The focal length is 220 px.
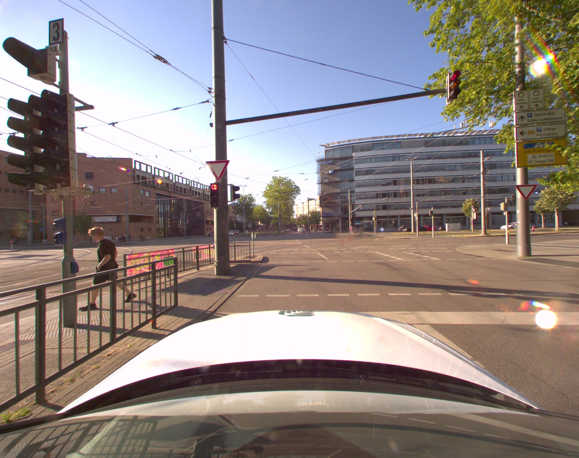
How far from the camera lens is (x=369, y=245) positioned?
707 inches

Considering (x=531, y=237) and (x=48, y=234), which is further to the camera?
(x=48, y=234)

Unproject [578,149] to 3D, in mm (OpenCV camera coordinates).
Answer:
(11699, -3180, 8901)

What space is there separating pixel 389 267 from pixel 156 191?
6907 centimetres

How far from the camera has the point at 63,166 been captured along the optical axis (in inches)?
126

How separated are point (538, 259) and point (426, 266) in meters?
5.35

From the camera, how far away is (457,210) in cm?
5720

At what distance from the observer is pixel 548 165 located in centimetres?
1000

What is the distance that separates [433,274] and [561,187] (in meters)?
9.22

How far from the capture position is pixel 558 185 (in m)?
11.2

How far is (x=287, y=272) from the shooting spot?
7875mm

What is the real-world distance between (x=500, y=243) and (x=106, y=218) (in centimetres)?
7139

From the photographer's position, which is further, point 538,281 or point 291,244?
point 291,244

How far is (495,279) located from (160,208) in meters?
71.6

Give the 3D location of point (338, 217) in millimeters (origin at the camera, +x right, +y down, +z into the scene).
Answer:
(12909, -3072, 62865)

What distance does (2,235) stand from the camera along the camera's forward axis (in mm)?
51218

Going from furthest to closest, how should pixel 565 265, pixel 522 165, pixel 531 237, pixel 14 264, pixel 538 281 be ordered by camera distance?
1. pixel 531 237
2. pixel 14 264
3. pixel 522 165
4. pixel 565 265
5. pixel 538 281

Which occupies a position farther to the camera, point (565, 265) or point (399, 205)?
point (399, 205)

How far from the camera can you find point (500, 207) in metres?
16.6

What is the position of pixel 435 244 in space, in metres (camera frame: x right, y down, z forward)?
(11.38, 1.36, 17.38)

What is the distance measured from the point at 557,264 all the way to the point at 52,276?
779 inches

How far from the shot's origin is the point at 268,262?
10025mm

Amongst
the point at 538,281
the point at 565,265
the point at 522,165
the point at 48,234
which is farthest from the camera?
the point at 48,234
